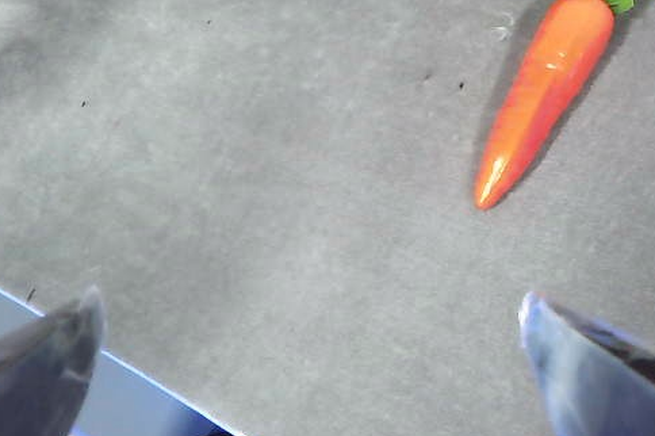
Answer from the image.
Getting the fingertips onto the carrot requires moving 143 mm to the right, 22 mm up and 240 mm forward.
